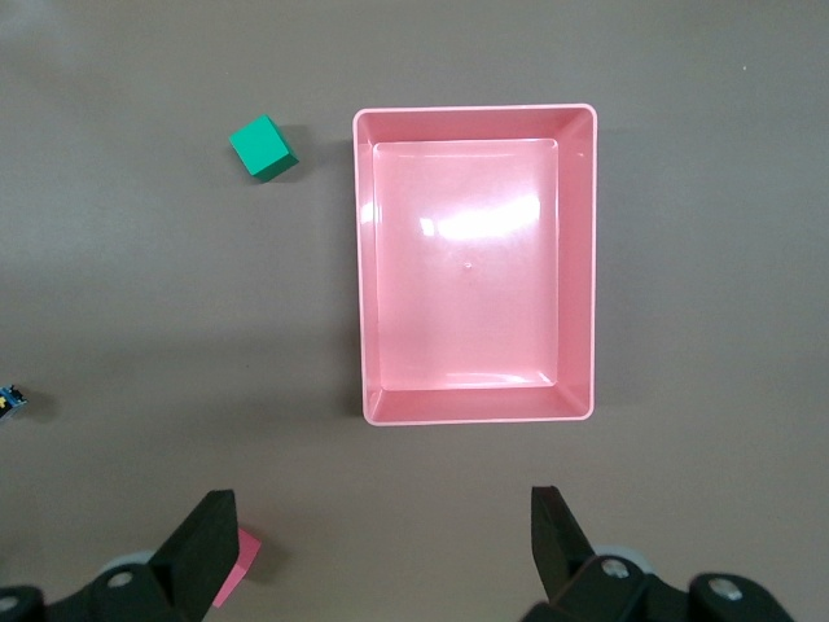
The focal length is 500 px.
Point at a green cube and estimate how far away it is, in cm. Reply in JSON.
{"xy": [262, 148], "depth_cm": 53.9}
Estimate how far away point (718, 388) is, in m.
0.620
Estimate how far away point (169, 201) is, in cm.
59.6
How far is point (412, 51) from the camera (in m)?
0.574
